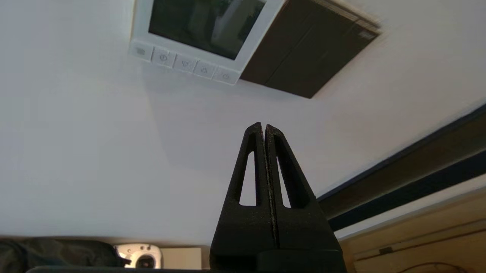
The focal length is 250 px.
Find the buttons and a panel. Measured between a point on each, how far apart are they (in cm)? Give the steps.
Buttons: pixel (183, 63), depth ≈ 19.0 cm
Panel: pixel (144, 22), depth ≈ 16.1 cm
Gap in the image plane ≈ 2.6 cm
Depth gap = 19.0 − 16.1 = 2.9 cm
Distance = √(gap in the image plane² + depth gap²) = √(2.6² + 2.9²) = 3.9 cm
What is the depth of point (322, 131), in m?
0.314
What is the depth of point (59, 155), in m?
0.298
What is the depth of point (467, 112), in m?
0.293
